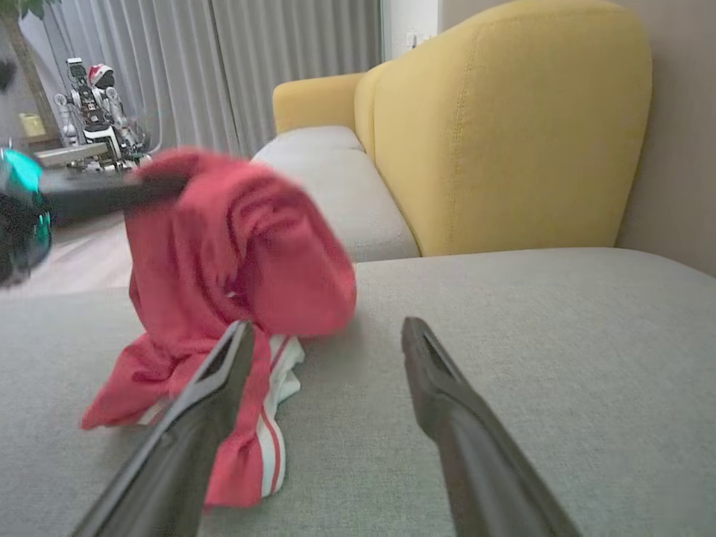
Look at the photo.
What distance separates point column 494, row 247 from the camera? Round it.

62 centimetres

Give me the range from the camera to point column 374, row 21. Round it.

318 centimetres

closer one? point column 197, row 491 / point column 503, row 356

Point column 197, row 491

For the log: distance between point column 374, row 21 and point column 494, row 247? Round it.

331 centimetres

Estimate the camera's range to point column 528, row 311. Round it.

36 centimetres

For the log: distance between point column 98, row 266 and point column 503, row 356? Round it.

175 centimetres

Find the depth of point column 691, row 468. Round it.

21 centimetres

